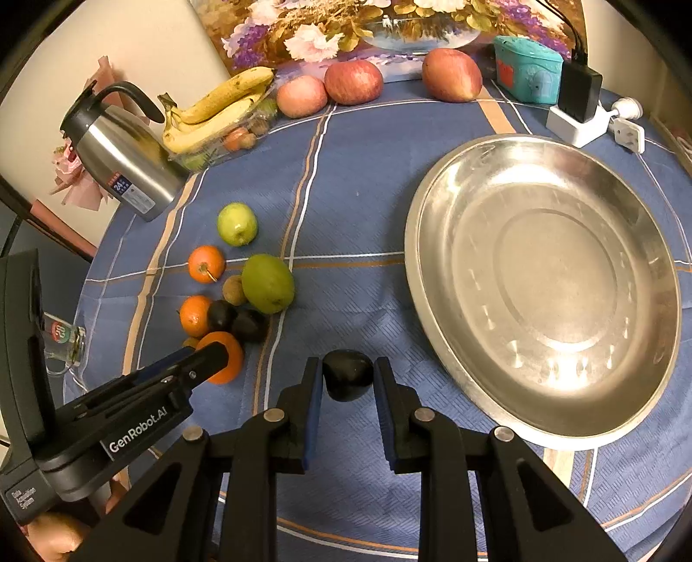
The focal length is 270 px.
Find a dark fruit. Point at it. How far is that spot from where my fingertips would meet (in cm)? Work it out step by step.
Where the fingertips would meet: at (347, 369), depth ≈ 12.9 cm
Dark fruit: at (347, 369), depth ≈ 11.7 cm
Forward = object depth − fingertip depth = 11.7 − 12.9 = -1.2 cm
Right of the fingertips ≈ 0.0 cm
Down from the fingertips ≈ -0.3 cm
Total distance = √(forward² + right² + down²) = √((-1.2)² + 0.0² + (-0.3)²) = 1.2 cm
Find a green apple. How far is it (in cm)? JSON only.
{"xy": [236, 223], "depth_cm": 21.7}
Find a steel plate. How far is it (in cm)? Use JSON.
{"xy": [541, 276], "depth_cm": 14.8}
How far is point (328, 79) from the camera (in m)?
0.262
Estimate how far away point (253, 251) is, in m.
0.234
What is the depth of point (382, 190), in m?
0.213
